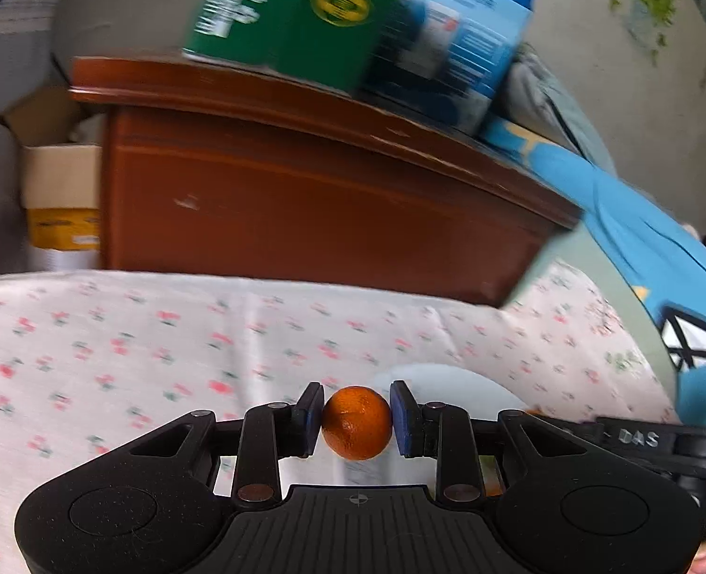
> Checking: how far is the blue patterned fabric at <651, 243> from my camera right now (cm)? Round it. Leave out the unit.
27
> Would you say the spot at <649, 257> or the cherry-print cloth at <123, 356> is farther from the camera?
spot at <649, 257>
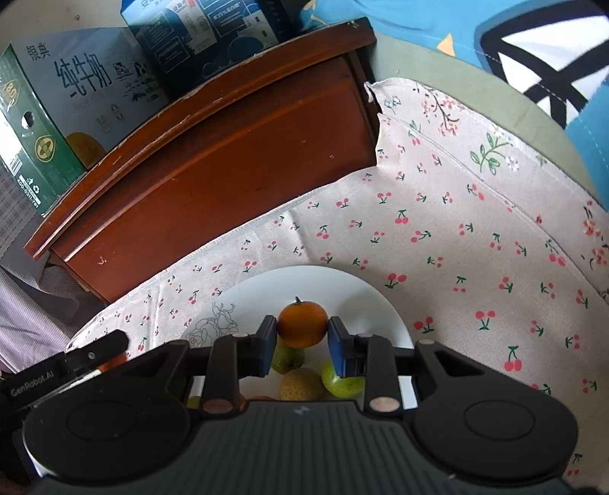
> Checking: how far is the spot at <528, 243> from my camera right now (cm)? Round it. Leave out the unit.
14
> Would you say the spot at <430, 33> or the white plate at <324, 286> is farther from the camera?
white plate at <324, 286>
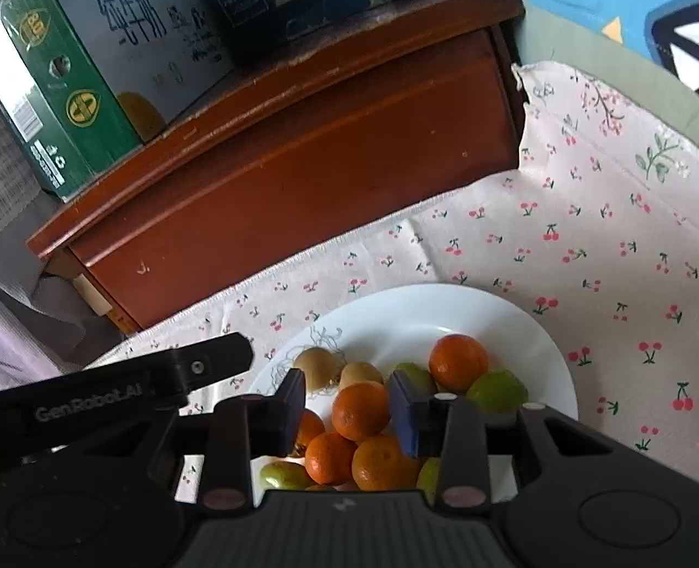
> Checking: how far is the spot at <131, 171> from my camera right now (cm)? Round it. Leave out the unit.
29
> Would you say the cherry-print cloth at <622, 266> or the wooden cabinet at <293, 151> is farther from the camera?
wooden cabinet
